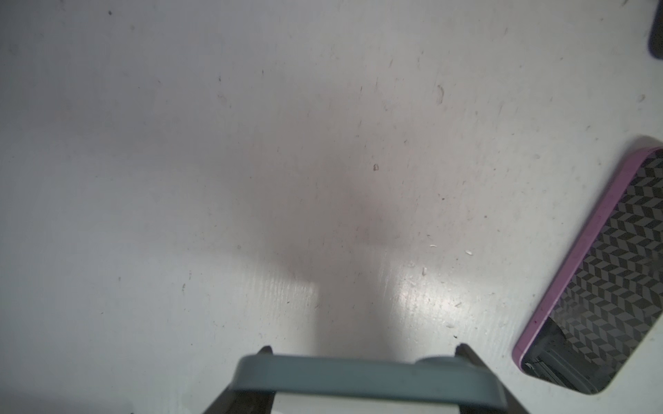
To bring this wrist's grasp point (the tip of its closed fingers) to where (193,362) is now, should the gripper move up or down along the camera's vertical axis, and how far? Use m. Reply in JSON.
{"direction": "down", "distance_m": 0.035}

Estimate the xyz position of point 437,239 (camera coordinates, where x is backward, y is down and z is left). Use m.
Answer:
(-0.141, 0.009, -0.050)

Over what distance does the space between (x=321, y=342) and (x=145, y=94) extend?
165 millimetres

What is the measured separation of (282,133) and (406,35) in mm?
79

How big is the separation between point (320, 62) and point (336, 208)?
7.2 cm

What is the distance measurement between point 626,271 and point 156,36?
290 mm

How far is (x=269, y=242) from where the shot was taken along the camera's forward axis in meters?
0.139

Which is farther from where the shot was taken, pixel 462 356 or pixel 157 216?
pixel 462 356

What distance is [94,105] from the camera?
120mm

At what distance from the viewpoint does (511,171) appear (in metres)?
0.133

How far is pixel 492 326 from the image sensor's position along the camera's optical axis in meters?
0.155

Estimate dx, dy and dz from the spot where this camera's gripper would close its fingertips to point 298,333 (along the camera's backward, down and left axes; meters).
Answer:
(-0.058, 0.016, 0.036)

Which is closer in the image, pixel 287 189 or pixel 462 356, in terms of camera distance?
pixel 287 189

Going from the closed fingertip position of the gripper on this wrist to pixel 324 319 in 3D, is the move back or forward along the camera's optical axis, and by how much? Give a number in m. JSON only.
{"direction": "forward", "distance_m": 0.057}

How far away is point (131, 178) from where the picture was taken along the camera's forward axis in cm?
12.9

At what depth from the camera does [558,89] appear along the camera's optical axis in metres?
0.124

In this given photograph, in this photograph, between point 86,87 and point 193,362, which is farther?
point 193,362

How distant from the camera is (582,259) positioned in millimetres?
139

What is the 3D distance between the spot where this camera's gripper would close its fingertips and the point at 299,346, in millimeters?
75

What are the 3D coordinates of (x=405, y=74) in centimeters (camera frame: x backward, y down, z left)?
(-12.1, -7.3, -2.7)

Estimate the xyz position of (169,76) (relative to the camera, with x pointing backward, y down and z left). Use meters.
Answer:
(-0.119, -0.071, 0.095)

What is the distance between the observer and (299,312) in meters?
0.149

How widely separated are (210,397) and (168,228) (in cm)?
11.3

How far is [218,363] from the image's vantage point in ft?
0.509

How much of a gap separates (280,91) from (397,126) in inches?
2.53
